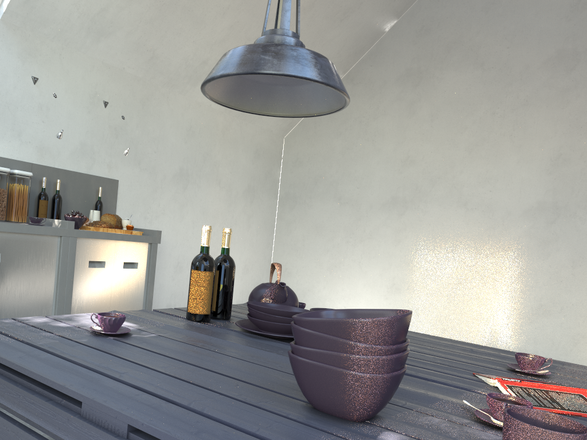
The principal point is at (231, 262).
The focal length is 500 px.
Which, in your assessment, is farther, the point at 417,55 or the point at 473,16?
the point at 417,55

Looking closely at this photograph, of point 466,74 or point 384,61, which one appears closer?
point 466,74

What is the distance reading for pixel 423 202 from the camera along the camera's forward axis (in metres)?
4.97

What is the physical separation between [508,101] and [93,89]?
363 centimetres

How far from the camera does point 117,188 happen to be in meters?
4.14

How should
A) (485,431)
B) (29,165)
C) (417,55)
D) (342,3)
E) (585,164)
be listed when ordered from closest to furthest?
1. (485,431)
2. (29,165)
3. (585,164)
4. (342,3)
5. (417,55)

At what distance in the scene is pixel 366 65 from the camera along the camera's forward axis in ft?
17.6

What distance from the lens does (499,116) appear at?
4569 millimetres

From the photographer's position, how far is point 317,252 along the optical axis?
5686 mm

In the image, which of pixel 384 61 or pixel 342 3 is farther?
pixel 384 61

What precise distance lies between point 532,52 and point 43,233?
4.38 m

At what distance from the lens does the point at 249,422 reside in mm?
863

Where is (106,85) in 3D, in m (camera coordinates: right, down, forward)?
(-0.97, -1.40, 3.96)

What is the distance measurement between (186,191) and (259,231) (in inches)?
50.9

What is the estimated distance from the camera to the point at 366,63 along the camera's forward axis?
212 inches

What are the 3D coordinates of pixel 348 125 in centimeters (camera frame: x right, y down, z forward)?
(129, -150, 549)

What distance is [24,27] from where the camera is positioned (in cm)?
339

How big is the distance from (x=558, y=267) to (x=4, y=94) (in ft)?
14.9

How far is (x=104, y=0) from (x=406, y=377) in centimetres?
334

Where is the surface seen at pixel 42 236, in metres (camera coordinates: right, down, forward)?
(-1.16, -0.16, 3.07)

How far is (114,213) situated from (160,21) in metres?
1.54

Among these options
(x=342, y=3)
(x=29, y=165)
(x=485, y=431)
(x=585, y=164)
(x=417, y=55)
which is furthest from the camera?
(x=417, y=55)

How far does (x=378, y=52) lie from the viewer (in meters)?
5.29
